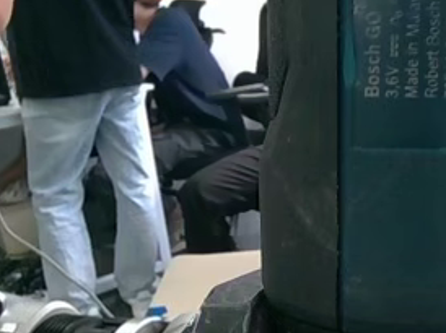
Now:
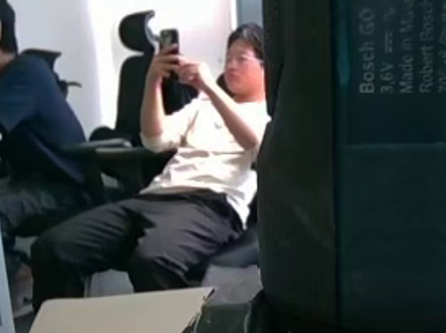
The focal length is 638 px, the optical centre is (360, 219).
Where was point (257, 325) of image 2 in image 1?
on the gripper
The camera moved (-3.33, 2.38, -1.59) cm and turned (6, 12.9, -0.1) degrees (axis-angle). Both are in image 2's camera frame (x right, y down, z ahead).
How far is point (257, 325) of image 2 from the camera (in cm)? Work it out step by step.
Same point in image 1: it moves with the camera, so can't triangulate
Depth ≈ 7.7 cm
